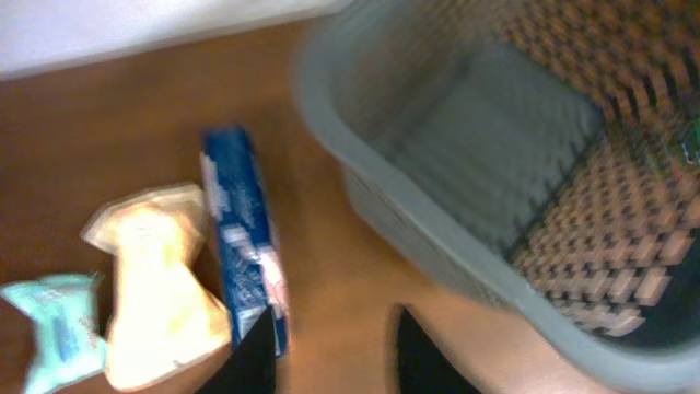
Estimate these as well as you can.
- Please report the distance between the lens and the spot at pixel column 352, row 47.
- 26 centimetres
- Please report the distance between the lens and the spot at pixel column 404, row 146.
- 49 centimetres
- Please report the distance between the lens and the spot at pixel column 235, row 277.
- 38 centimetres
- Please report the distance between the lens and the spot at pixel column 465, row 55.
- 53 centimetres
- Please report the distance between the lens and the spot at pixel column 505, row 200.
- 47 centimetres
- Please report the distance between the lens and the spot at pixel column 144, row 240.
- 43 centimetres
